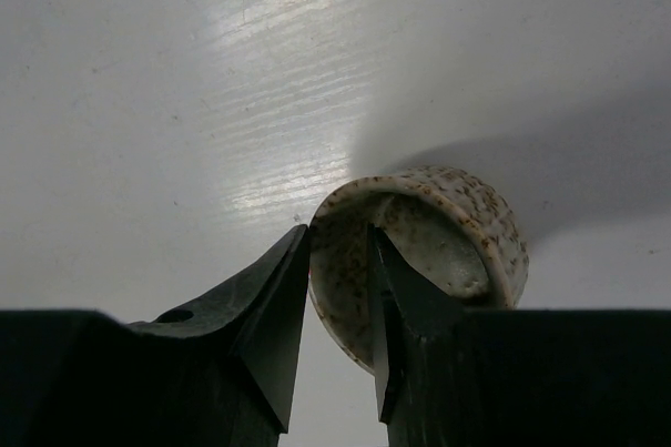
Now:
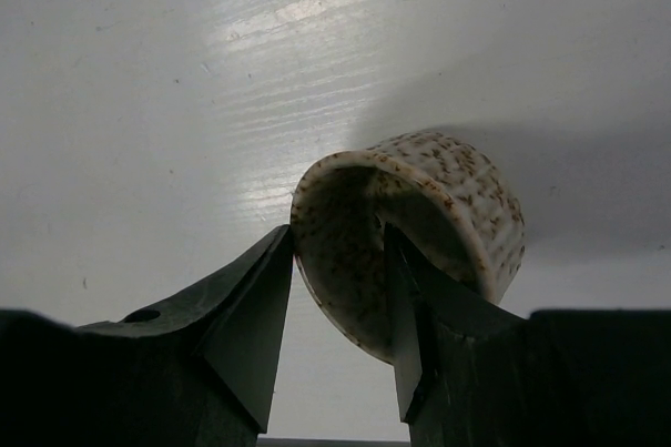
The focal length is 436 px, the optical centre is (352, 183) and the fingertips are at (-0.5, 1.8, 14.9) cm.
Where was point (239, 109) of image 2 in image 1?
[238, 141]
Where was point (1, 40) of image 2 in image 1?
out of view
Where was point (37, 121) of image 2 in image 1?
[38, 162]
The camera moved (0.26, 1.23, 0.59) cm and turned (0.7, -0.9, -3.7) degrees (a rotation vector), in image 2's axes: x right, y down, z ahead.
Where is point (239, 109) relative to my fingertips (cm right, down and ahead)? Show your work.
In image 1: (238, 141)
Lens distortion: small
Without the rotation = (238, 141) rotated by (-0.7, 0.9, 3.7) degrees = (248, 140)
Parallax in y = 140 - 109 = 31 px
Pixels from centre = 140 - 183 = -43 px
Depth = (focal length * move down - pixels from centre * move ahead) / parallax = (436 * 1.23 - (-43) * 0.59) / 31 = (536.28 - (-25.37)) / 31 = 561.65 / 31 = 18.1 cm
Right of the camera = (x - centre x) * depth / focal length = (239 - 352) * 18.1 / 436 = -4.7 cm
Down from the camera = (y - centre y) * depth / focal length = (109 - 183) * 18.1 / 436 = -3.1 cm
From the fingertips = (right, down, depth) - fingertips = (-4.7, -3.1, 18.1) - (-0.5, 1.8, 14.9) = (-4.2, -4.9, 3.2) cm
Would closing now pinch that exact spot? no
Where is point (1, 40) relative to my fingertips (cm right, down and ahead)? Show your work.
In image 1: out of view, so can't triangulate
Estimated depth ≈ 20.0 cm
Right of the camera ≈ -16.3 cm
Down from the camera ≈ -6.7 cm
From the fingertips = (right, down, depth) - fingertips = (-16.3, -6.7, 20.0) - (-0.5, 1.8, 14.9) = (-15.8, -8.5, 5.1) cm
Would closing now pinch that exact spot? no
